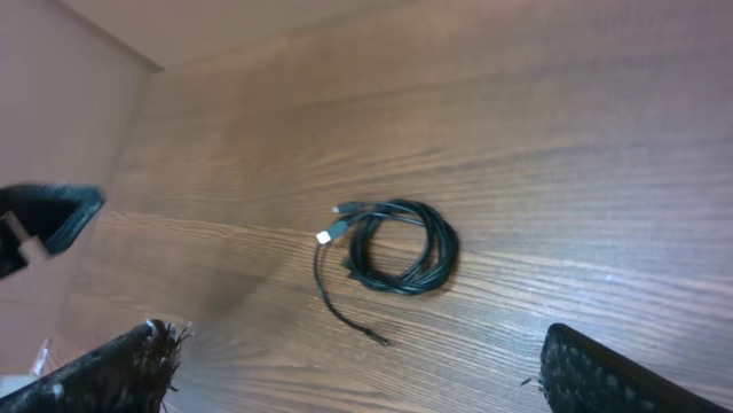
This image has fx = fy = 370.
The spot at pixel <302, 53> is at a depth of 65 cm.
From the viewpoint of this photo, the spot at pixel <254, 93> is 69 cm away.
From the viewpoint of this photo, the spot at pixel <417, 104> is 49 cm away.
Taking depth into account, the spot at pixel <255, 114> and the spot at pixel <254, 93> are 5 cm apart.
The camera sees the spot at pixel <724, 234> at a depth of 29 cm.
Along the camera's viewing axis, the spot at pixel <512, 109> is 42 cm out.
